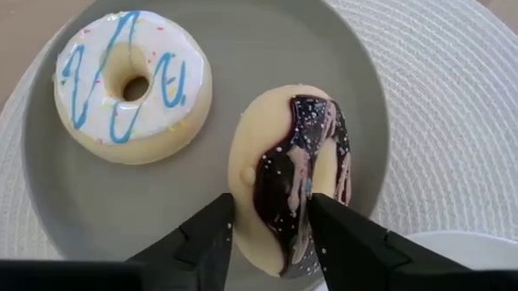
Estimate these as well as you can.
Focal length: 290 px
Which direction along the image's vertical axis must the gripper shift to point at the tilted donut at [293, 175]?
(A) up
(B) down
(A)
What left-right shift would put the TCP in line with the tilted donut at [293, 175]? A rough figure will do.
Right: 8 millimeters
